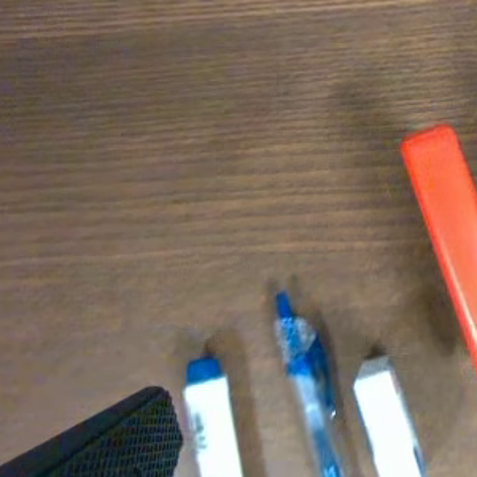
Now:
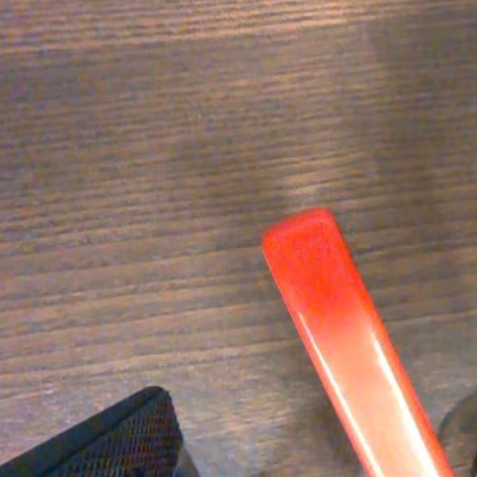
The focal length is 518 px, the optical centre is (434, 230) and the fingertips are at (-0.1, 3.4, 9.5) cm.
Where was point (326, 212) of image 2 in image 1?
[449, 127]
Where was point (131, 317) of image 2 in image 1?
[292, 212]
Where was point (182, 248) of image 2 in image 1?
[330, 163]
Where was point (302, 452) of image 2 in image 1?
[408, 328]
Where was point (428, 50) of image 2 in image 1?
out of view
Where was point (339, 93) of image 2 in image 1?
[456, 51]
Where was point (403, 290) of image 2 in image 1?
out of view
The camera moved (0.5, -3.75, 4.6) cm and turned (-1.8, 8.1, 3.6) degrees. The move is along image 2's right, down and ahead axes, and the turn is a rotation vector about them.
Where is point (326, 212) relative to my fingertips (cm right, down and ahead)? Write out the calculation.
Same point in image 1: (449, 127)
Lens distortion: small
Corrected for the turn = (449, 127) rotated by (1.8, -8.1, -3.6) degrees = (368, 111)
Parallax in y = 111 − 212 = -101 px
Pixels from centre = 111 − 230 = -119 px
Depth = (focal length × move down − pixels from centre × move ahead) / parallax = (518 × (-3.75) − (-119) × 4.6) / (-101) = (-1942.5 − (-547.4)) / (-101) = -1395.1 / (-101) = 13.8 cm
Right of the camera = (x − centre x) × depth / focal length = (326 − 434) × 13.8 / 518 = -2.9 cm
Down from the camera = (y − centre y) × depth / focal length = (212 − 230) × 13.8 / 518 = -0.5 cm
From the fingertips = (right, down, depth) − fingertips = (-2.9, -0.5, 13.8) − (-0.1, 3.4, 9.5) = (-2.8, -3.9, 4.3) cm
Would closing now pinch that exact spot? no
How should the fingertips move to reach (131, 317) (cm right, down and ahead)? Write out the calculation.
Same point in image 1: (292, 212)
Lens distortion: small
Corrected for the turn = (292, 212) rotated by (1.8, -8.1, -3.6) degrees = (208, 206)
Parallax in y = 206 − 317 = -111 px
Pixels from centre = 206 − 230 = -24 px
Depth = (focal length × move down − pixels from centre × move ahead) / parallax = (518 × (-3.75) − (-24) × 4.6) / (-111) = (-1942.5 − (-110.4)) / (-111) = -1832.1 / (-111) = 16.5 cm
Right of the camera ≈ -9.8 cm
Down from the camera ≈ 2.8 cm
From the fingertips = (right, down, depth) − fingertips = (-9.8, 2.8, 16.5) − (-0.1, 3.4, 9.5) = (-9.7, -0.6, 7.0) cm
Would closing now pinch that exact spot? no
